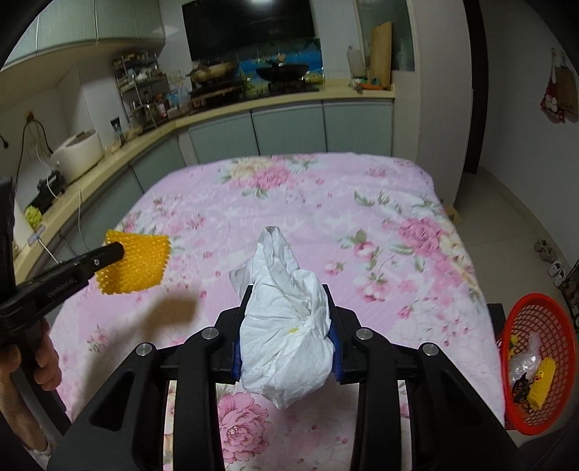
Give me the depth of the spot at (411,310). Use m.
0.189 metres

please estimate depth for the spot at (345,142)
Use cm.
109.4 centimetres

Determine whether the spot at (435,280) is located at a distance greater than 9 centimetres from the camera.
yes

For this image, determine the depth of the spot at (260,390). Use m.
0.067 metres

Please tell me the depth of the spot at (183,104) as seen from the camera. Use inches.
46.4 inches

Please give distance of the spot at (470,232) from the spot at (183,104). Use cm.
209.5 centimetres

